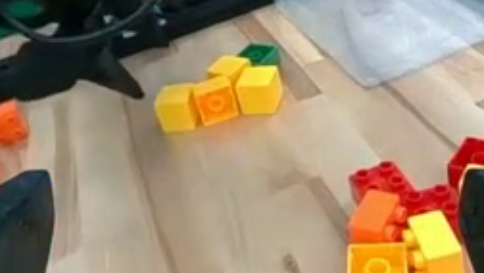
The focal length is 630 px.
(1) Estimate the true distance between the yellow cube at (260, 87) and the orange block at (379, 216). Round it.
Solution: 19 cm
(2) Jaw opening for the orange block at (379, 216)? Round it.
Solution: 3 cm
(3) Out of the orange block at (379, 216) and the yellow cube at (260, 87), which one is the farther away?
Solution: The yellow cube
